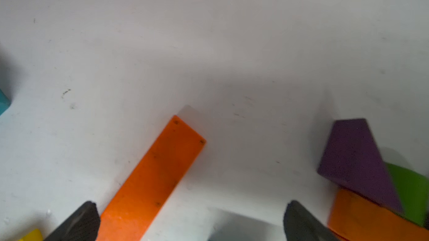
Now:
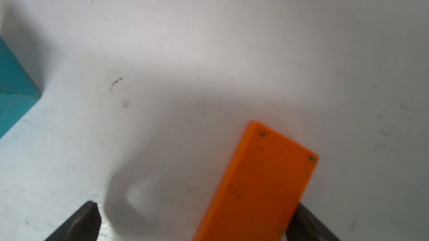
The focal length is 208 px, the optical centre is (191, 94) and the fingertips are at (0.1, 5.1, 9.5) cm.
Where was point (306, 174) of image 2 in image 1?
[197, 150]
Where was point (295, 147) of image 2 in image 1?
[193, 133]
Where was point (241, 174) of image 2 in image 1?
[159, 144]
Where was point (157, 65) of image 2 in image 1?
[94, 80]
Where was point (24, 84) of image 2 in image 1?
out of view
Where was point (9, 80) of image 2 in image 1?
out of view
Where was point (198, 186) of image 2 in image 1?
[123, 156]
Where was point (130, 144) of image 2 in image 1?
[76, 133]
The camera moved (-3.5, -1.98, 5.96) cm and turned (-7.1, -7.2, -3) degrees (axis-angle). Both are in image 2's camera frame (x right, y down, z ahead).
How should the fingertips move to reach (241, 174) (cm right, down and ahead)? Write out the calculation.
In image 1: (159, 144)
Lens distortion: small
Without the rotation = (159, 144) rotated by (7.1, 7.2, 3) degrees = (184, 116)
Disparity in y = 116 − 174 = -58 px
Pixels from centre = 116 − 94 = 22 px
Depth = (focal length × move down − pixels from centre × move ahead) ÷ disparity = (208 × (-1.98) − 22 × 5.96) ÷ (-58) = (-411.84 − 131.12) ÷ (-58) = -542.96 ÷ (-58) = 9.4 cm
Right of the camera ≈ 2.3 cm
Down from the camera ≈ 3.4 cm
From the fingertips = (right, down, depth) − fingertips = (2.3, 3.4, 9.4) − (0.1, 5.1, 9.5) = (2.2, -1.7, -0.1) cm
Between the fingers? maybe
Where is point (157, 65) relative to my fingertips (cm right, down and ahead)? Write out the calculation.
In image 1: (94, 80)
Lens distortion: small
Without the rotation = (94, 80) rotated by (7.1, 7.2, 3) degrees = (124, 51)
Disparity in x = 124 − 157 = -33 px
Pixels from centre = 124 − 191 = -67 px
Depth = (focal length × move right − pixels from centre × move ahead) ÷ disparity = (208 × (-3.5) − (-67) × 5.96) ÷ (-33) = (-728 − (-399.32)) ÷ (-33) = -328.68 ÷ (-33) = 10.0 cm
Right of the camera = (x − centre x) × depth ÷ focal length = (157 − 191) × 10.0 ÷ 208 = -1.6 cm
Down from the camera = (y − centre y) × depth ÷ focal length = (65 − 94) × 10.0 ÷ 208 = -1.4 cm
From the fingertips = (right, down, depth) − fingertips = (-1.6, -1.4, 10.0) − (0.1, 5.1, 9.5) = (-1.7, -6.5, 0.5) cm
Between the fingers? no
